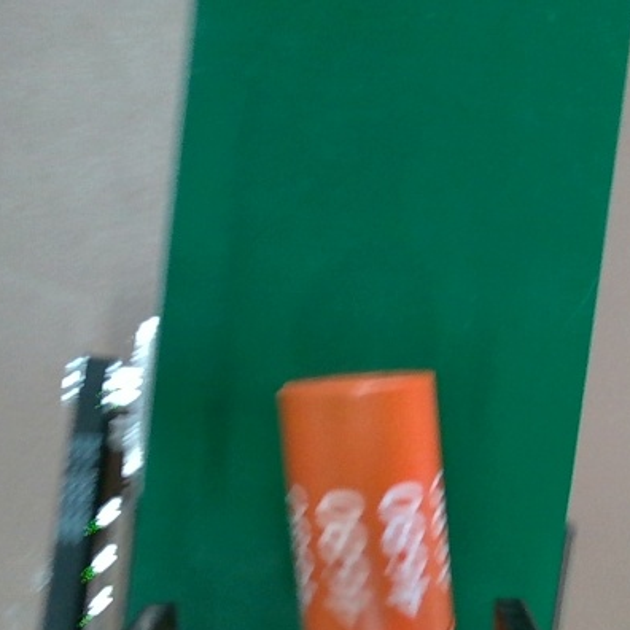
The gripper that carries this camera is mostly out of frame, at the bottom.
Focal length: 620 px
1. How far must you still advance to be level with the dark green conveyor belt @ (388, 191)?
Approx. 4.8 centimeters.
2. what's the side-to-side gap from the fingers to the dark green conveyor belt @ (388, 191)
1.4 centimeters to the right, roughly.
